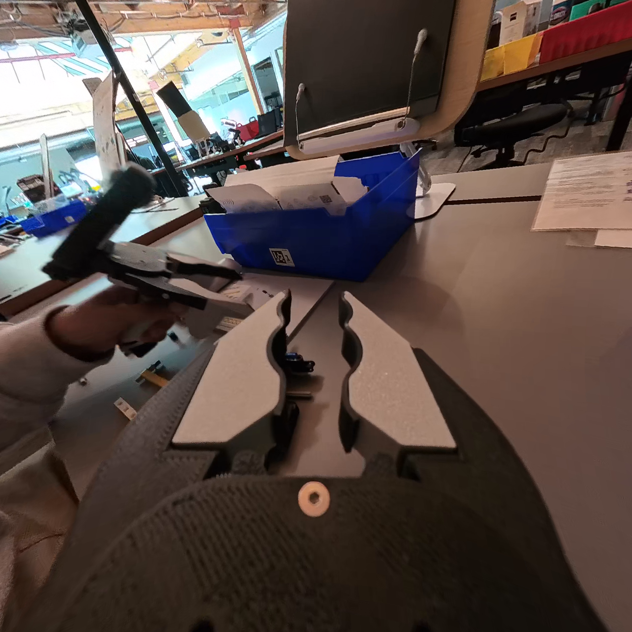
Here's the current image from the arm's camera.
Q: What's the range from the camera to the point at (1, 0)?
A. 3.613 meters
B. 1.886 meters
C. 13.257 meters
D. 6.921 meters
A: A
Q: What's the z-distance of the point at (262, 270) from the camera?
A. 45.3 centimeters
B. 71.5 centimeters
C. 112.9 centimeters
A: A
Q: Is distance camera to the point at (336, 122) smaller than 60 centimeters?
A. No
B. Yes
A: B
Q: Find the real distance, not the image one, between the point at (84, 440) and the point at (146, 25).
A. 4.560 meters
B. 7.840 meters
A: B
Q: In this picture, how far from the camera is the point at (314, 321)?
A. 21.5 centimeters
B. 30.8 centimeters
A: B
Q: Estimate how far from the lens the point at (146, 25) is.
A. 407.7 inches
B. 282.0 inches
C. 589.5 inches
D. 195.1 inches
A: D
